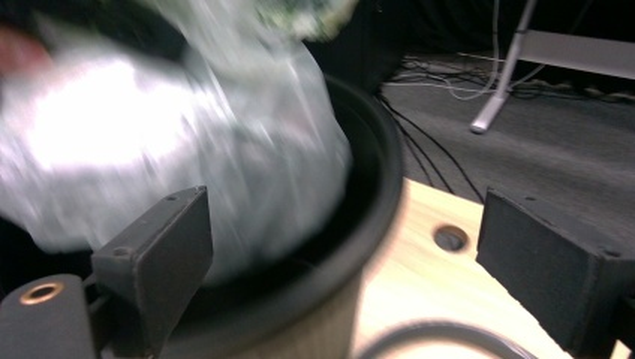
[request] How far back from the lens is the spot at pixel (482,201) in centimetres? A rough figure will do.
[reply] 133 centimeters
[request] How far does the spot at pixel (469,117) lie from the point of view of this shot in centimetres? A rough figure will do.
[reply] 176 centimeters
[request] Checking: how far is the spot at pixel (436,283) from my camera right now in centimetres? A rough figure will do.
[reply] 41 centimeters
